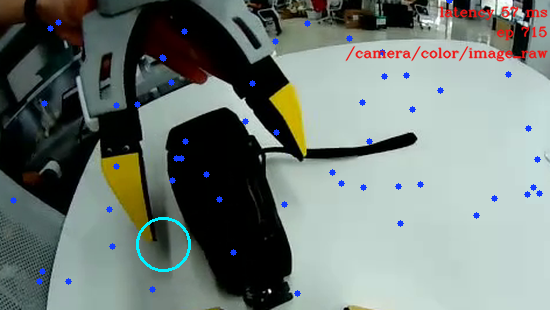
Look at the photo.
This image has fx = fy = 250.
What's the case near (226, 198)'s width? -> 4.4 centimeters.
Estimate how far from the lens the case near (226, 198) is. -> 10.9 centimeters.
